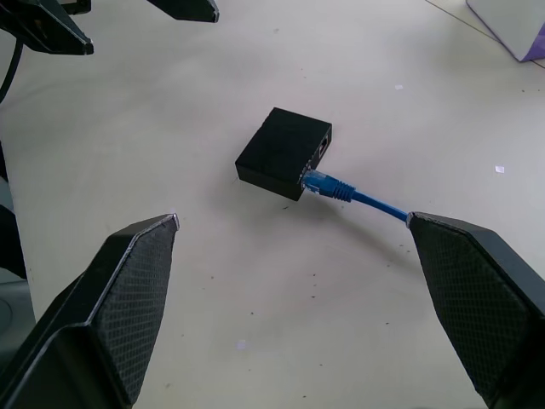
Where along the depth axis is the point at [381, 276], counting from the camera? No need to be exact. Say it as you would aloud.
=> One hundred eighty millimetres.
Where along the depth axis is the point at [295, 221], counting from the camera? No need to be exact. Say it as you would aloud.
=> Two hundred seven millimetres.
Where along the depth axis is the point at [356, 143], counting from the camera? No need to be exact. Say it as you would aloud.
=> Two hundred thirty-one millimetres.
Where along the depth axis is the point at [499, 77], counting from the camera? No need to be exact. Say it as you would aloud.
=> Two hundred forty-eight millimetres.
